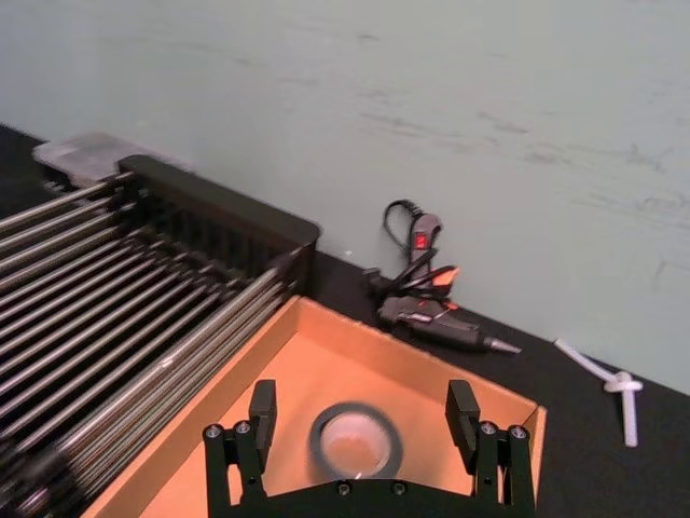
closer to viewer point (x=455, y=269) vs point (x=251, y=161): Point (x=455, y=269).
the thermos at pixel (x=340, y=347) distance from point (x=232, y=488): Not in the image.
